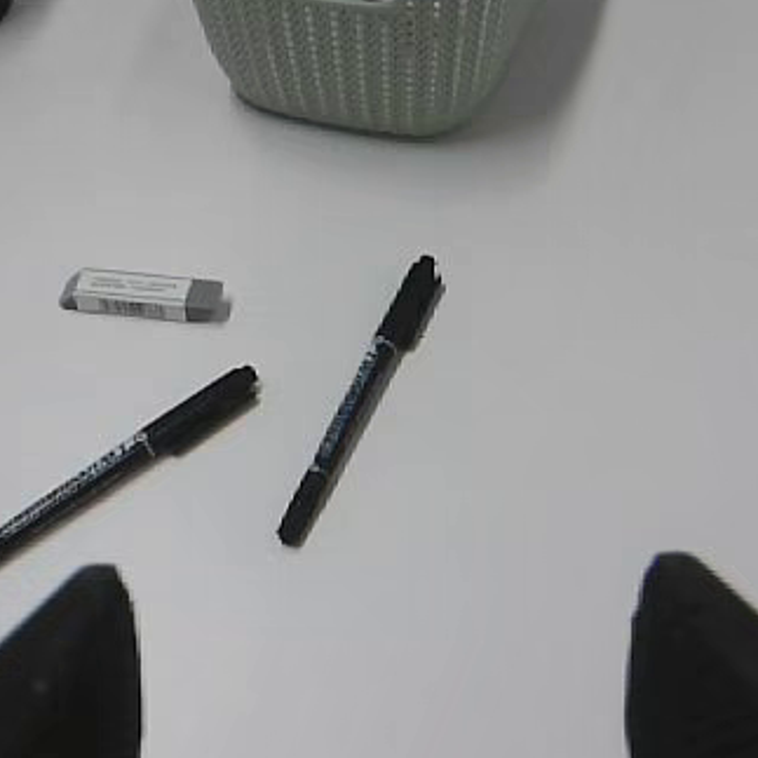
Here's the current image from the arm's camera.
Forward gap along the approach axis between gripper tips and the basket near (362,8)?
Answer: 378 mm
